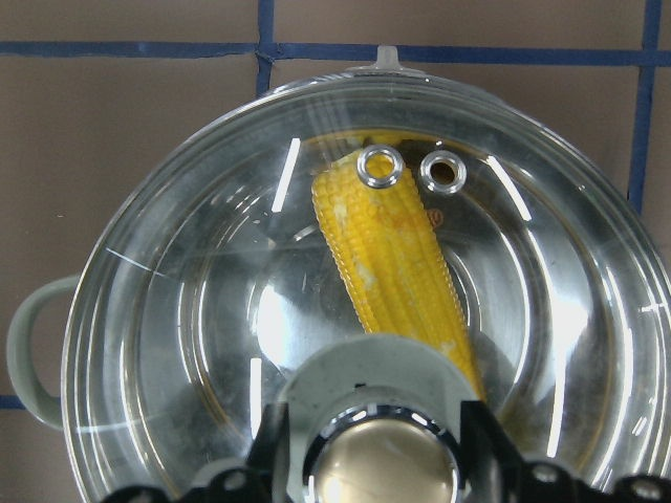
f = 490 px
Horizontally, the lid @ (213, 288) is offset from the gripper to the left.
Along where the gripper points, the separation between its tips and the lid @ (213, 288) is 11 centimeters.
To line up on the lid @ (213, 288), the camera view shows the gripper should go up.
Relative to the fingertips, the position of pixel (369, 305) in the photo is higher.
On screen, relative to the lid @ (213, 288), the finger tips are lower.
